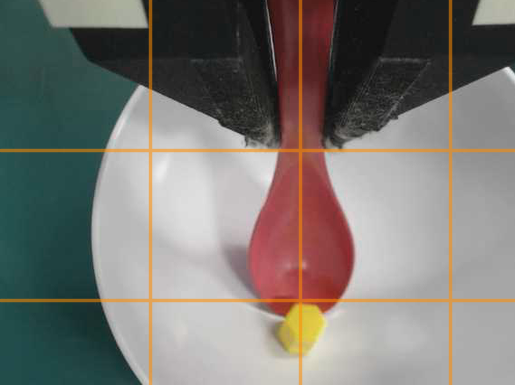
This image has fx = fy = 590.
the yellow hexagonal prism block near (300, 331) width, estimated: 1.4 centimetres
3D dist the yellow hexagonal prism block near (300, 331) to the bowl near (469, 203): 8.1 centimetres
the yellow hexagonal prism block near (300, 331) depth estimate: 20.5 centimetres
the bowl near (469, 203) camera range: 22.7 centimetres
